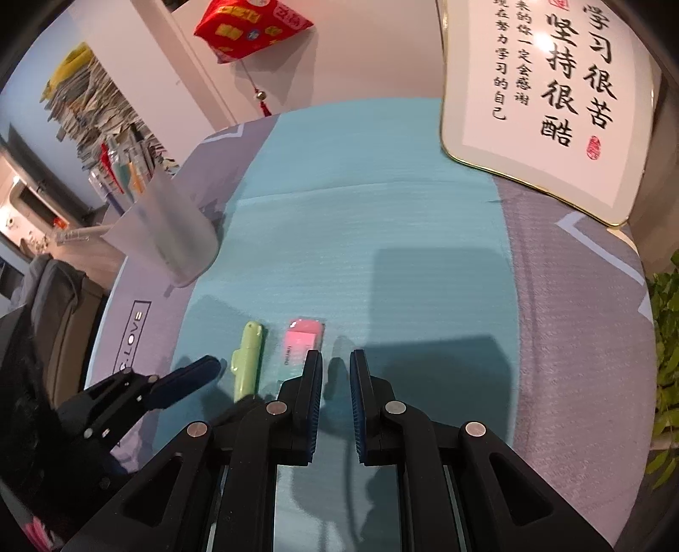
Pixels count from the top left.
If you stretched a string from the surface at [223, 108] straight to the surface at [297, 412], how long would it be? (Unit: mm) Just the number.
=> 735
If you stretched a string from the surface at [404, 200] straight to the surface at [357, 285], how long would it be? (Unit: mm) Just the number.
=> 80
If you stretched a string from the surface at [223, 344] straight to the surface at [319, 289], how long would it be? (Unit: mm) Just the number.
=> 83
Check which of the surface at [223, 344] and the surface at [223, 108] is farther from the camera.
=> surface at [223, 108]
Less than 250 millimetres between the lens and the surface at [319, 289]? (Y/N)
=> Y
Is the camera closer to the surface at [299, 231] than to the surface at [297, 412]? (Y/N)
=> N
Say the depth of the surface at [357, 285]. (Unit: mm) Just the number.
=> 171
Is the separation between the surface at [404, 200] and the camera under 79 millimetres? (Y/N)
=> N
